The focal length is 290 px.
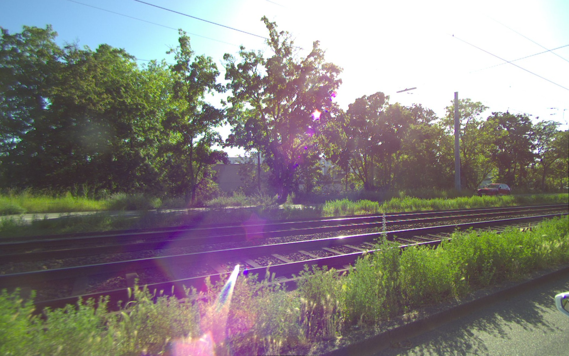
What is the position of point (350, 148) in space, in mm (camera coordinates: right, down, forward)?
(6779, -3266, 31129)

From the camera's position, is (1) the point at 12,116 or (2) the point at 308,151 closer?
(2) the point at 308,151

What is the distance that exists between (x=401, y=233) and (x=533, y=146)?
209ft

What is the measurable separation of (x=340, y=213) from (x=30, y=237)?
32.6 feet

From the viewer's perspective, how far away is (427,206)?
1568cm

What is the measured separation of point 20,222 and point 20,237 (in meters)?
1.69

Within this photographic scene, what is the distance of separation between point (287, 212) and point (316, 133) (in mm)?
10228

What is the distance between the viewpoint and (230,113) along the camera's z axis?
55.0 ft

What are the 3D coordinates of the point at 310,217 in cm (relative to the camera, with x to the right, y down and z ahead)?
(94, 140, 1157)

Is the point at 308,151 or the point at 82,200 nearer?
the point at 82,200

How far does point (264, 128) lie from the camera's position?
17074 millimetres

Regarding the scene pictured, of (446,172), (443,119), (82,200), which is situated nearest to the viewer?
(82,200)

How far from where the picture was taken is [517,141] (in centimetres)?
5022

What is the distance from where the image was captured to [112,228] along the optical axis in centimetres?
808

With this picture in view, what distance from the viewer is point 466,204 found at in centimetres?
1762

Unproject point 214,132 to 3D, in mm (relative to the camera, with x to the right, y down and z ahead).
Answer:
(-4306, -2749, 17411)

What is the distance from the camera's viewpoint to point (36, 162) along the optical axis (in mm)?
18689

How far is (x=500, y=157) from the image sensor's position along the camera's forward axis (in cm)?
4959

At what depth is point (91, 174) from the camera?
813 inches

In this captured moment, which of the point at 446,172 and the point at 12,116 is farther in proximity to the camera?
the point at 446,172

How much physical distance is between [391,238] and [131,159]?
20.3 meters

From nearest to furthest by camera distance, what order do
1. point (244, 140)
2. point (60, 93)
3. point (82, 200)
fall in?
point (82, 200)
point (244, 140)
point (60, 93)

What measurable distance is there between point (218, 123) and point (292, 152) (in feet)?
19.0
